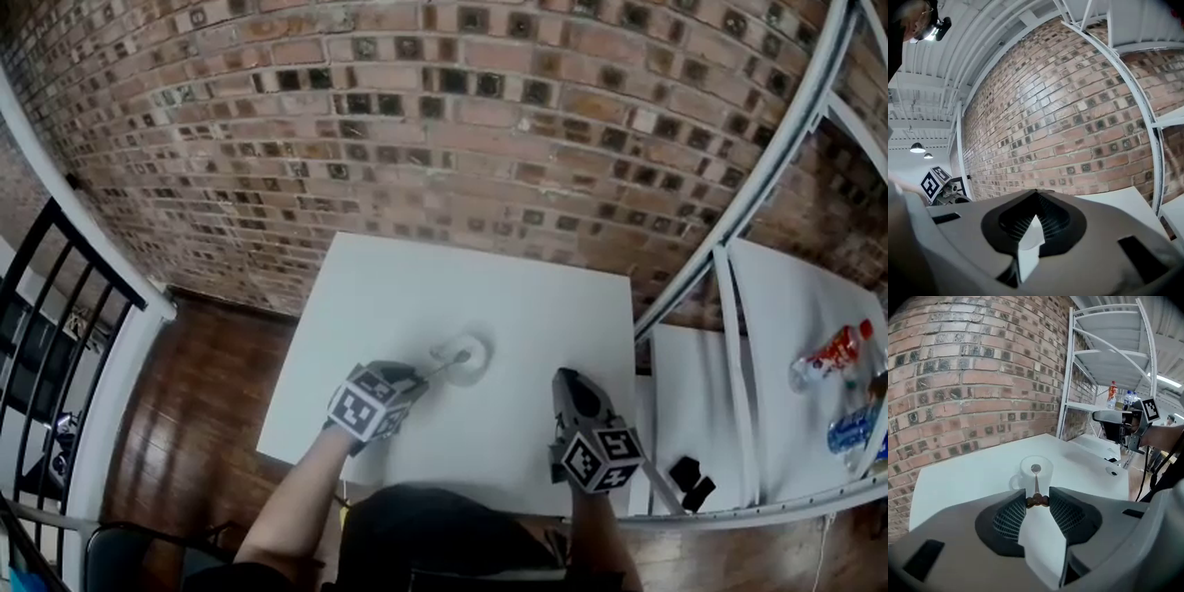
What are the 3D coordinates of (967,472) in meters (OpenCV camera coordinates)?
(-0.259, 0.107, 0.272)

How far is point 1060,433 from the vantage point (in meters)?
0.76

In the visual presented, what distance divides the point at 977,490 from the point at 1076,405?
73.6cm

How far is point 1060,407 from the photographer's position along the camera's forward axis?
71.2cm

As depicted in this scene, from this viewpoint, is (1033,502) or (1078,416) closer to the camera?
(1033,502)

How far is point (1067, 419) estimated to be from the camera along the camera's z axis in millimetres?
872

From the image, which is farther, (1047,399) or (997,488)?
(1047,399)

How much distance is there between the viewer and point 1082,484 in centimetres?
27.5

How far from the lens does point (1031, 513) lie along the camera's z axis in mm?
186

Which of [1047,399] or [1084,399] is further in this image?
[1084,399]

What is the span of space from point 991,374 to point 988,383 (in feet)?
0.14

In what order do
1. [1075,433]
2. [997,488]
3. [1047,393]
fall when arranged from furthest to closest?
[1075,433] → [1047,393] → [997,488]

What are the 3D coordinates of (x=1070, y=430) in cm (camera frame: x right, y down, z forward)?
(43.6, -16.3, 103.7)

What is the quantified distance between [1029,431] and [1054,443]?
18.2 centimetres

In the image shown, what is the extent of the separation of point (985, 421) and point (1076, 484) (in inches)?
18.35

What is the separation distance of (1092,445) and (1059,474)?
896mm

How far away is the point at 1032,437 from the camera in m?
0.60

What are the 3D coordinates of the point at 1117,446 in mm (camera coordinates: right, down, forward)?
(1205, 42, 1000)

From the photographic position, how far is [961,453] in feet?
1.14

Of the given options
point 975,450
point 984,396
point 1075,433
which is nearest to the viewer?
point 984,396

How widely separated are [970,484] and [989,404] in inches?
13.32

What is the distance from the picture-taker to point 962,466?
294 millimetres

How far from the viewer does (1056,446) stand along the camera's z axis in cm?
51.6
